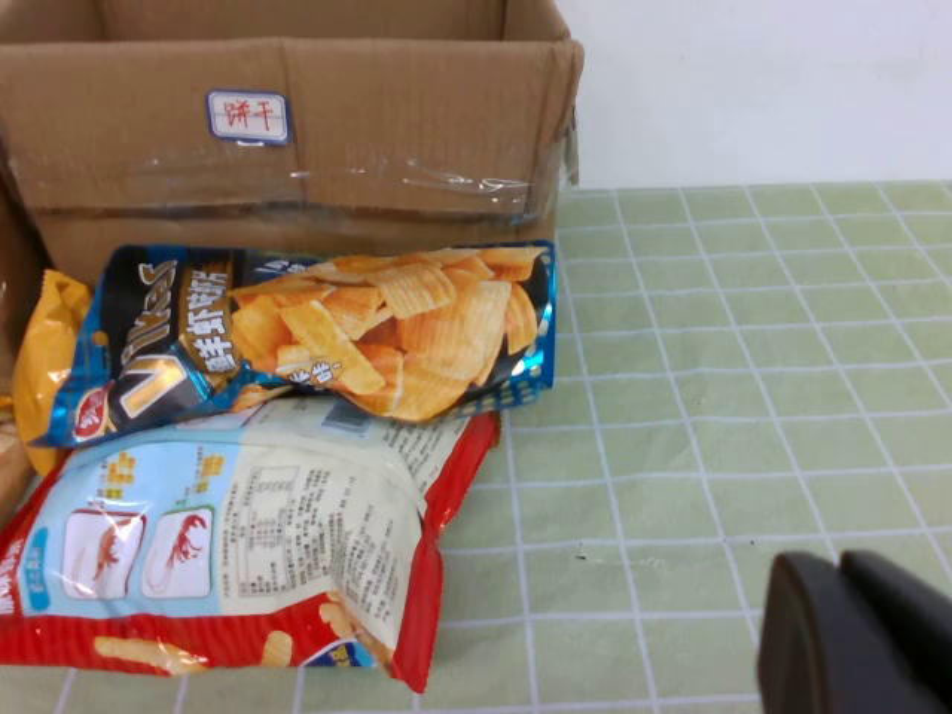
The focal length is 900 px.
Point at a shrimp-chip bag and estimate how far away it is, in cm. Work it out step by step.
Pixel: (265, 534)
Opposite edges: (237, 667), (254, 406)
Size in pixels = √((254 - 237)² + (667 - 406)²) = 262 px
Physical size ≈ 10.9 cm
Distance = focal length × physical size / size in pixels = 900 × 10.9 / 262 = 37.4 cm
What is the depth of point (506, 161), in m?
0.46
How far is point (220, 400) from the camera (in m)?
0.39
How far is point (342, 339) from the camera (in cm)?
38.4
